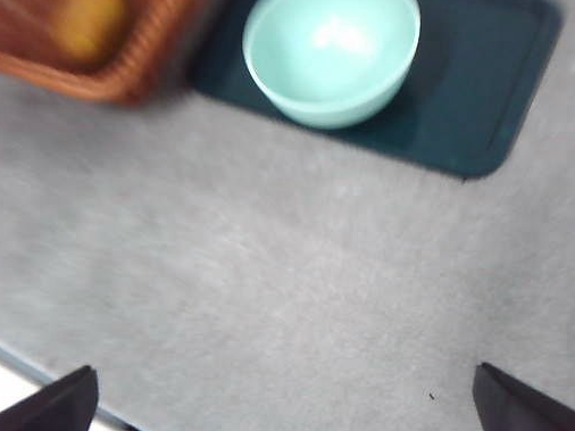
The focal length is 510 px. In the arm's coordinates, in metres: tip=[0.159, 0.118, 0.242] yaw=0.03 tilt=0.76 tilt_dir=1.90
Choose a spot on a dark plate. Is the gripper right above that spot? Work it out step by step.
Dark plate: at (481, 89)
Going straight down, the gripper lands at: (377, 420)
Gap right in the image ≈ 0.087 m
Gap up in the image ≈ 0.229 m
Image right, in the arm's axes = (cos(yaw), sin(yaw)) = (cos(0.03), sin(0.03)) = (1.000, 0.030)
Image up, in the arm's axes = (-sin(yaw), cos(yaw)) = (-0.030, 1.000)
Move = gap right × image right + gap up × image up = 0.087 × (1.000, 0.030) + 0.229 × (-0.030, 1.000) = (0.080, 0.232) m
Goal = tip + move = (0.159, 0.118) + (0.080, 0.232) = (0.239, 0.350) m
Length of the move = √(0.080² + 0.232²) = 0.245 m
Lined up (within 0.02 m)? 0.245 ≥ 0.02, so no
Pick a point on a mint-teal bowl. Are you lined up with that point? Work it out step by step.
Mint-teal bowl: at (332, 49)
Going straight down, the gripper lands at: (377, 420)
Gap right in the image ≈ -0.019 m
Gap up in the image ≈ 0.276 m
Image right, in the arm's axes = (cos(yaw), sin(yaw)) = (cos(0.03), sin(0.03)) = (1.000, 0.030)
Image up, in the arm's axes = (-sin(yaw), cos(yaw)) = (-0.030, 1.000)
Move = gap right × image right + gap up × image up = -0.019 × (1.000, 0.030) + 0.276 × (-0.030, 1.000) = (-0.027, 0.275) m
Goal = tip + move = (0.159, 0.118) + (-0.027, 0.275) = (0.132, 0.393) m
Length of the move = √((-0.027)² + 0.275²) = 0.276 m
Lined up (within 0.02 m)? 0.276 ≥ 0.02, so no
